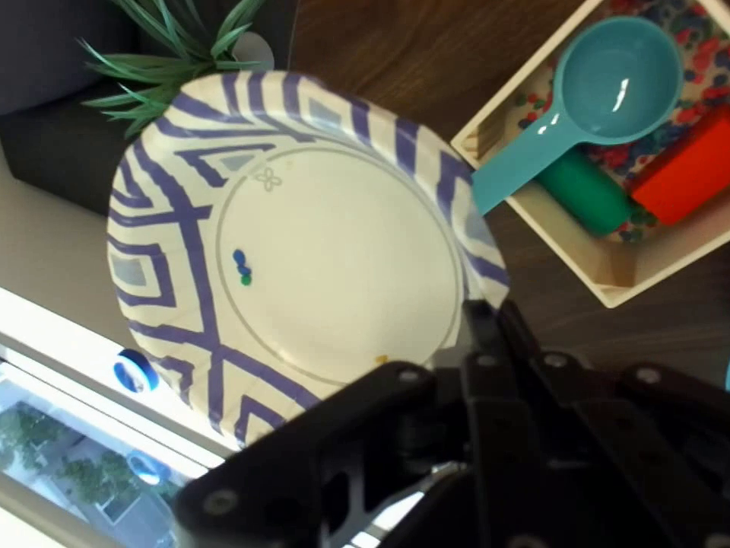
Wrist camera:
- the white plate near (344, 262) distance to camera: 22 cm
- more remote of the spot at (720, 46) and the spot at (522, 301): The spot at (522, 301)
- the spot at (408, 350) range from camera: 22 cm
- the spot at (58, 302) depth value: 115 cm
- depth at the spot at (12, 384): 129 cm
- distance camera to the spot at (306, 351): 23 cm
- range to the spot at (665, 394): 11 cm
